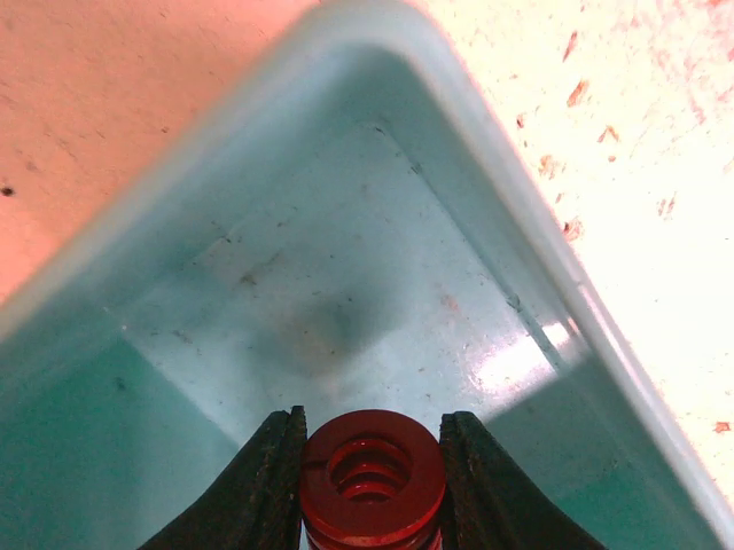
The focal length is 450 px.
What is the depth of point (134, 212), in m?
0.111
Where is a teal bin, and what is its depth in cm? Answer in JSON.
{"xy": [345, 246], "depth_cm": 11.2}
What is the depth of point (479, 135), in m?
0.104
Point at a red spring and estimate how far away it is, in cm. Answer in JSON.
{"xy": [373, 478], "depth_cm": 9.0}
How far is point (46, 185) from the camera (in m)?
0.111
